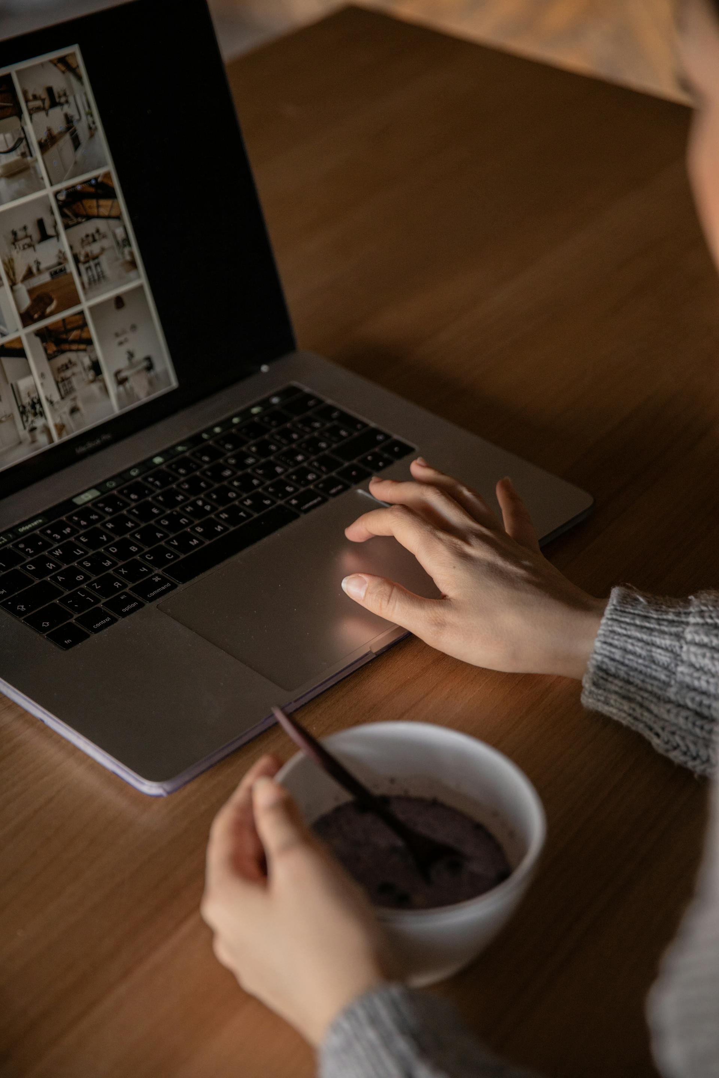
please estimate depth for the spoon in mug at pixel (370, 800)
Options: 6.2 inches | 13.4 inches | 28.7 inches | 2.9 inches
28.7 inches
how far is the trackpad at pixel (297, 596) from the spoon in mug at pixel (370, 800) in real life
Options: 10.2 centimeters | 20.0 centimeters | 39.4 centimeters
20.0 centimeters
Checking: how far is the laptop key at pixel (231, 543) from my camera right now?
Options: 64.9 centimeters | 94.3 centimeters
94.3 centimeters
